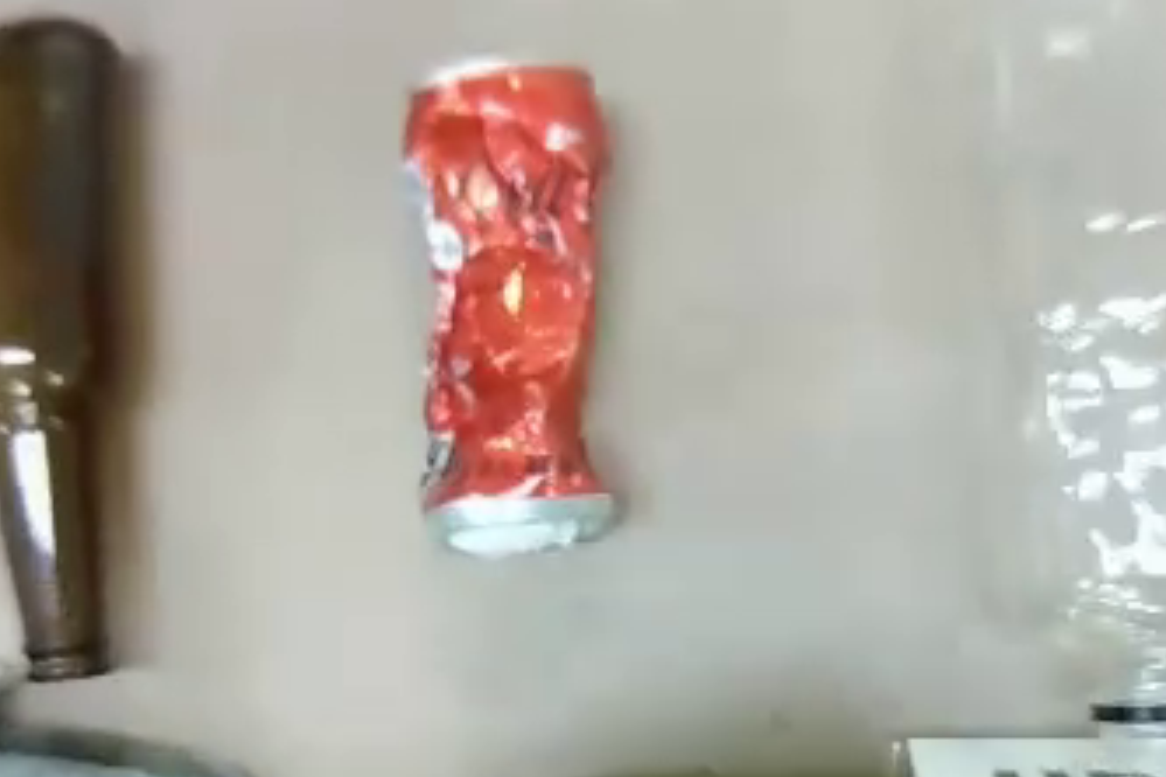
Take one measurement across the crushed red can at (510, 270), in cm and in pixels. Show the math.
Real size ≈ 12.6 cm
Endpoints: (505, 63), (519, 550)
Apparent size = sqrt((519 - 505)^2 + (550 - 63)^2) = 487 px
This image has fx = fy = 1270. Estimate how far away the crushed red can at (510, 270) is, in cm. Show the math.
Distance = focal length * real size / apparent size = 1270 * 12.6 / 487 = 32.9 cm
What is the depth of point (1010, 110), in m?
0.34
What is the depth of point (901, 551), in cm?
34.8
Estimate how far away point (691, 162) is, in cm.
35.4
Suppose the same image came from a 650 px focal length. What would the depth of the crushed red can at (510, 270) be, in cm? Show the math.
Distance = focal length * real size / apparent size = 650 * 12.6 / 487 = 16.8 cm
